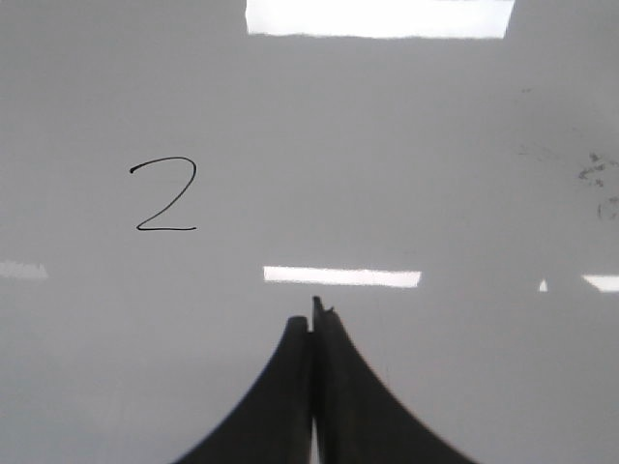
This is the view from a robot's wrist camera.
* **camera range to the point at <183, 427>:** 35.7 cm
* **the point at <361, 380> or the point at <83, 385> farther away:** the point at <83, 385>
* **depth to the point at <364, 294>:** 37.5 cm
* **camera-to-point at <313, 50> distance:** 41.5 cm
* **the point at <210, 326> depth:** 37.0 cm
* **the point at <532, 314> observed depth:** 37.1 cm
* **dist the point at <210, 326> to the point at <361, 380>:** 30.4 cm
